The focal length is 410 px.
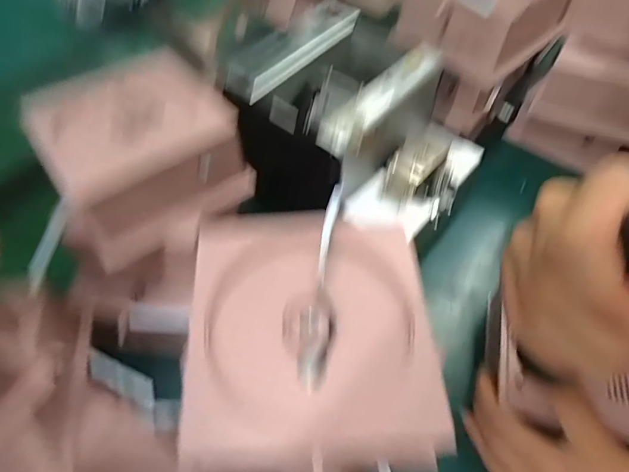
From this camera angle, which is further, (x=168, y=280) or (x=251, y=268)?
(x=168, y=280)

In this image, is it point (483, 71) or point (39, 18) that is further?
point (39, 18)

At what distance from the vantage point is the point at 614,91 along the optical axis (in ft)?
1.146

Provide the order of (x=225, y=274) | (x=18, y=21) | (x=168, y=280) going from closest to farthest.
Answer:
(x=225, y=274), (x=168, y=280), (x=18, y=21)

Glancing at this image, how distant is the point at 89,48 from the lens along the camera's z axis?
2.311 ft

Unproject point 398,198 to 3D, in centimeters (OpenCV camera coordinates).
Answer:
(6.6, -2.9, 32.3)

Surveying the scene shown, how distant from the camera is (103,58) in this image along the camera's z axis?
0.709 metres

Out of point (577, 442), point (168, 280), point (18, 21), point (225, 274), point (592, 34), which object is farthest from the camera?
point (18, 21)

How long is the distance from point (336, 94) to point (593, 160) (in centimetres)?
27.1

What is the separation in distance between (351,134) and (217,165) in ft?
0.302

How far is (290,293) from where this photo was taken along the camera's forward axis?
19.8cm

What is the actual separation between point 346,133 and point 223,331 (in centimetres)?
15.7

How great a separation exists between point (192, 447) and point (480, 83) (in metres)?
0.333

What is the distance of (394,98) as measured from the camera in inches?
11.74

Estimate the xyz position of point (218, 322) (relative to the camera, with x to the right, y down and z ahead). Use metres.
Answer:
(-0.043, 0.039, 0.186)

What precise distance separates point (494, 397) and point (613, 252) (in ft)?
0.543

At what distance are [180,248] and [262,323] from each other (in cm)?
11.5

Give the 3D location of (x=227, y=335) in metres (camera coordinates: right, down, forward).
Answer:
(-0.039, 0.044, 0.183)

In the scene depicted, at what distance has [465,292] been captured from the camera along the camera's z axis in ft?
1.197

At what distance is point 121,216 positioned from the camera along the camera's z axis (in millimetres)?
256

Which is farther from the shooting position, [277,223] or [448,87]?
[448,87]

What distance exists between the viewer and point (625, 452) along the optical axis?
238 mm

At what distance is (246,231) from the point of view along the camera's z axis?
21.1cm
